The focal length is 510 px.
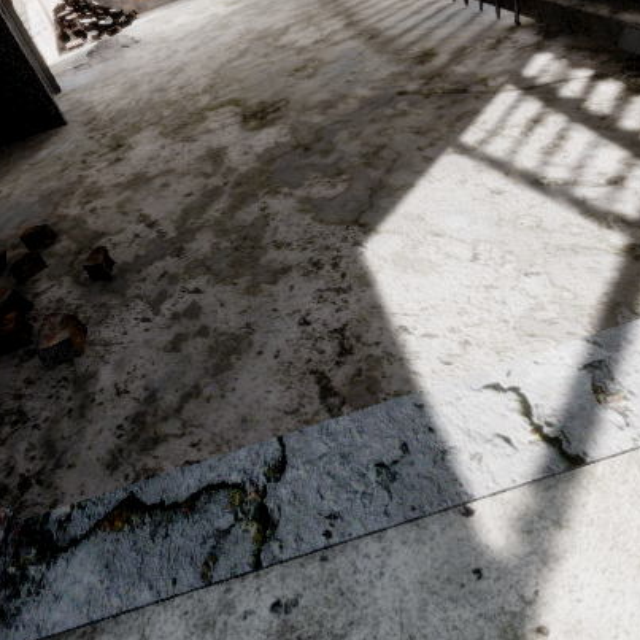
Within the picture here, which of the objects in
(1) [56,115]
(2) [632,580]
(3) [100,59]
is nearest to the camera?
(2) [632,580]

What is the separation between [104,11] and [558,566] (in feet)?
32.8

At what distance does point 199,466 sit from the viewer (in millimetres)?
1350

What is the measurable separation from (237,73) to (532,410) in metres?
3.77

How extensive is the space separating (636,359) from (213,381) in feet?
3.66

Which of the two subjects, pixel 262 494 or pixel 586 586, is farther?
pixel 262 494

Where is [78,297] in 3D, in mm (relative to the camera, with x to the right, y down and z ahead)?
(-1002, -102, 2107)

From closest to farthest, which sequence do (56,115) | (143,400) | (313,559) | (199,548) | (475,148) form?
(313,559) → (199,548) → (143,400) → (475,148) → (56,115)

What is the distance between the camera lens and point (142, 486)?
1354 mm

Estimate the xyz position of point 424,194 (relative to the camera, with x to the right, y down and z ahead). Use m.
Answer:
(0.41, -0.50, 1.96)

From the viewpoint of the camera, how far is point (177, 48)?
17.9 feet

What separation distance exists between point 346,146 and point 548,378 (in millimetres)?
1625

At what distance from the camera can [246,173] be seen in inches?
100

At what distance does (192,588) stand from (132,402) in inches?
24.5

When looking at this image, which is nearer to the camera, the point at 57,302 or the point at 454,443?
the point at 454,443

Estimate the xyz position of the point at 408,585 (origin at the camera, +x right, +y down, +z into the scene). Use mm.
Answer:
(170, 500, 1039)

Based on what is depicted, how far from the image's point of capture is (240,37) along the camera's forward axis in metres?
5.00

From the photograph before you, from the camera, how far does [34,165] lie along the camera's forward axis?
3.62 metres

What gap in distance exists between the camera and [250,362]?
1564 mm

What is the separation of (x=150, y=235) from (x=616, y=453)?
1.99m

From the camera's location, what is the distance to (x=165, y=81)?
14.6 ft

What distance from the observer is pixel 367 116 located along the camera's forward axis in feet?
8.71

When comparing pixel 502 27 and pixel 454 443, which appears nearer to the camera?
pixel 454 443
